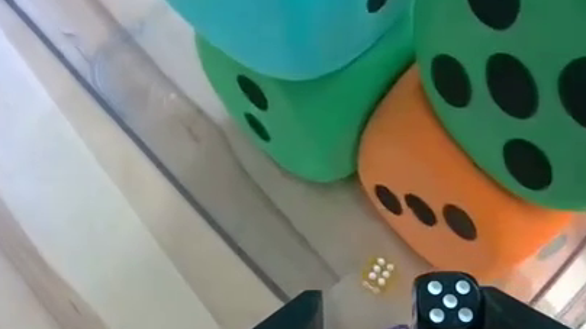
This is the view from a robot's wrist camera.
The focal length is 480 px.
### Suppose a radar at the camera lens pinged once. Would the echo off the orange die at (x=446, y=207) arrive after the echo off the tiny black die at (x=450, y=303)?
yes

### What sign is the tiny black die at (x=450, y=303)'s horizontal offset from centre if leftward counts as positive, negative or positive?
negative

